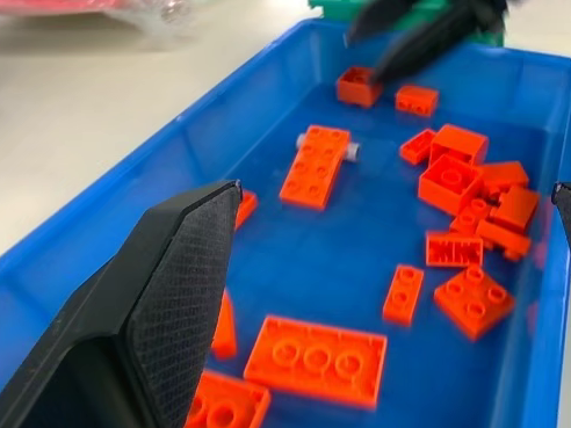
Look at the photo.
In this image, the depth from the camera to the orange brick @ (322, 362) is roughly 0.202 m.
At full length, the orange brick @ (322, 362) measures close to 0.057 m.
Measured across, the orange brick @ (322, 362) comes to 0.030 m.
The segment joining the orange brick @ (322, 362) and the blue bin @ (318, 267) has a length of 0.060 m.
